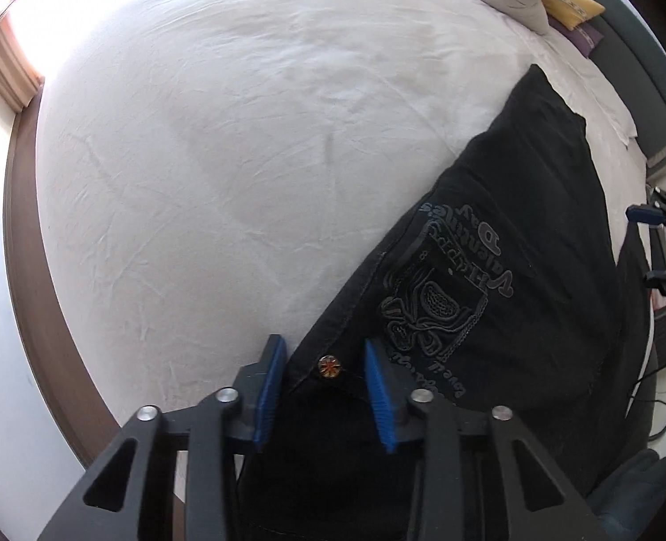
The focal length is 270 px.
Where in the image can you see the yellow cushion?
[572,6]

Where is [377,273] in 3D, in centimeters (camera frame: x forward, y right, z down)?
(14.3, 2.3, 0.1)

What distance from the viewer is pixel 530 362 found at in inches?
6.29

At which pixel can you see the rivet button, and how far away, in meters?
(329, 367), 0.130 meters

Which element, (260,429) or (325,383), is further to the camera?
(325,383)

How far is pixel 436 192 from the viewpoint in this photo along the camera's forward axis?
161mm

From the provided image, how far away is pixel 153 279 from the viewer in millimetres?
132

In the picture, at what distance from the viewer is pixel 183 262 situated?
137 millimetres

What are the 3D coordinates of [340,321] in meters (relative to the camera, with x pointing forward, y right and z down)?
(0.137, 0.004, 0.026)

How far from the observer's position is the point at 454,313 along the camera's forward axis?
154 millimetres

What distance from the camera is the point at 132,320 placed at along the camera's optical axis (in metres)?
0.125

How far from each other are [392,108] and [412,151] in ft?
0.147

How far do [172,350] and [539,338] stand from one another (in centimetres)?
25.3

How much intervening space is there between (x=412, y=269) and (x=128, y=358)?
6.80 inches

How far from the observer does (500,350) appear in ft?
0.511

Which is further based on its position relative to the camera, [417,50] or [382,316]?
[417,50]

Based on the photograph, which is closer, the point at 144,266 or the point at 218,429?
the point at 218,429

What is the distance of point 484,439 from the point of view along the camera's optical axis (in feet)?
0.209

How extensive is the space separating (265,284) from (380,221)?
7.4cm
